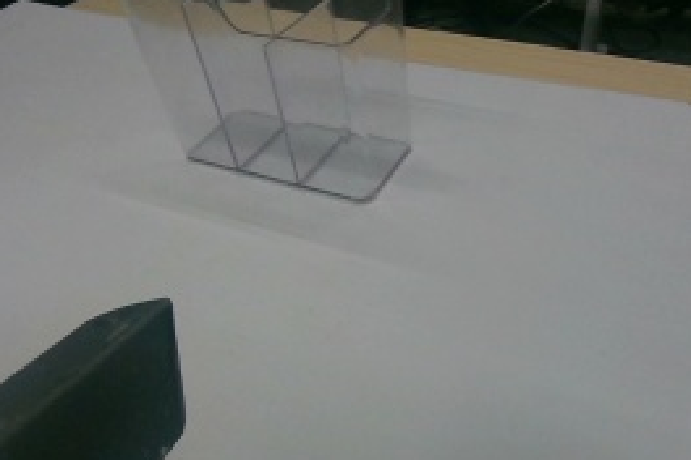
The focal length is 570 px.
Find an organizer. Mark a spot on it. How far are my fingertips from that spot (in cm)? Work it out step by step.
Where the fingertips would meet: at (446, 314), depth ≈ 11.2 cm
Organizer: at (270, 43), depth ≈ 24.9 cm
Forward = object depth − fingertip depth = 24.9 − 11.2 = 13.7 cm
Right of the fingertips ≈ -6.6 cm
Down from the fingertips ≈ -11.1 cm
Total distance = √(forward² + right² + down²) = √(13.7² + (-6.6)² + (-11.1)²) = 18.8 cm
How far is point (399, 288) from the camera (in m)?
0.259
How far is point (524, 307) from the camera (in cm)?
24.6
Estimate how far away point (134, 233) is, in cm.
29.7
